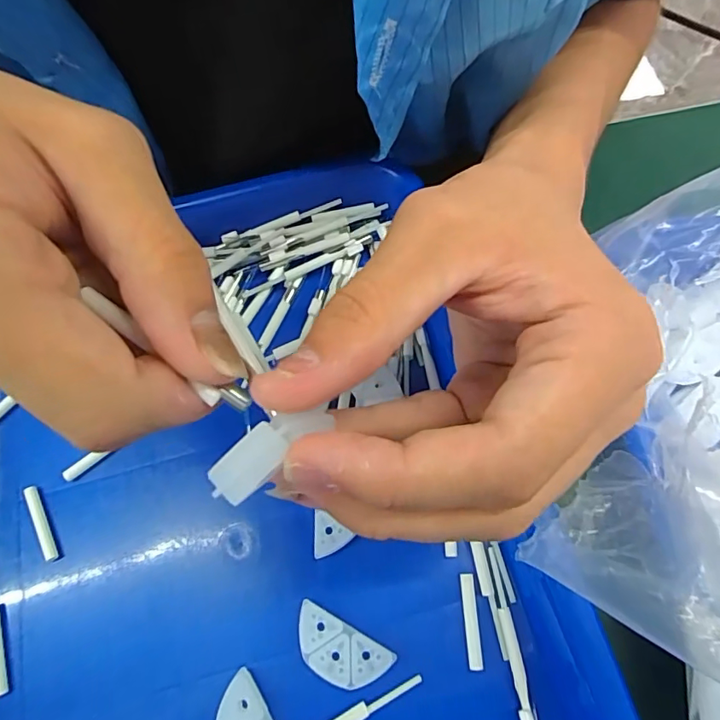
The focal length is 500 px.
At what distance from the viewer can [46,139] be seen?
112 millimetres

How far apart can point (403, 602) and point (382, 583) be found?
0.01 meters

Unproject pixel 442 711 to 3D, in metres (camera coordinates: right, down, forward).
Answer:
(0.031, 0.130, 0.187)

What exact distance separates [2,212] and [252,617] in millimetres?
170

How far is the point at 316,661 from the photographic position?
0.626 ft

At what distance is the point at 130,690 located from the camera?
0.634ft

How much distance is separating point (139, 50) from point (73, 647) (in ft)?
0.78

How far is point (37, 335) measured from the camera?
0.10 m

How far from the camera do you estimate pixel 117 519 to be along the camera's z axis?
0.721ft

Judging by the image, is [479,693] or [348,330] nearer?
[348,330]

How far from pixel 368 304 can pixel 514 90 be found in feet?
0.51

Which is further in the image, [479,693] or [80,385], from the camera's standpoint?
[479,693]

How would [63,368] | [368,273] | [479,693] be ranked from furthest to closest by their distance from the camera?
[479,693]
[368,273]
[63,368]

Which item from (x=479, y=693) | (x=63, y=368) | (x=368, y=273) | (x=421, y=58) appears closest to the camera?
(x=63, y=368)

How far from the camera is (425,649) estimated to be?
0.644 feet

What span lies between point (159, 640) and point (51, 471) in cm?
9.0

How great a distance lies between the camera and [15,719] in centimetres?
19.2

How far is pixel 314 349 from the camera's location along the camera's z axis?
111 millimetres

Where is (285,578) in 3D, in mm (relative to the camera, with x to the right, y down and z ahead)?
(-31, 90, 207)

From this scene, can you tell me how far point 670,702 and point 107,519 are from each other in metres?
0.22

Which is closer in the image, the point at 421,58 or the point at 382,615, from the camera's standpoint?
the point at 421,58

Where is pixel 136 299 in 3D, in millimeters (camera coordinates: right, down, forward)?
(-49, -13, 111)

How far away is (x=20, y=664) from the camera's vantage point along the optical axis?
20.0 centimetres
